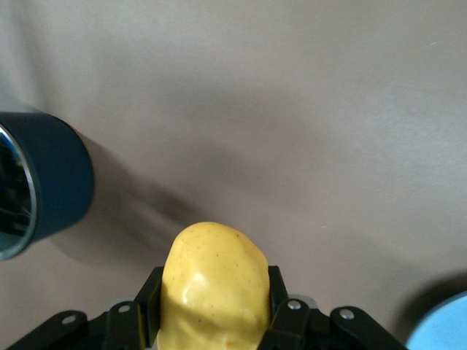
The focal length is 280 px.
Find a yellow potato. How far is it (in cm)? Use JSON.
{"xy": [214, 295], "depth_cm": 11.6}
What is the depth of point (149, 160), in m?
0.33
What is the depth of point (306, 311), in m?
0.11
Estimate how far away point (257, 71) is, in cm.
27.2
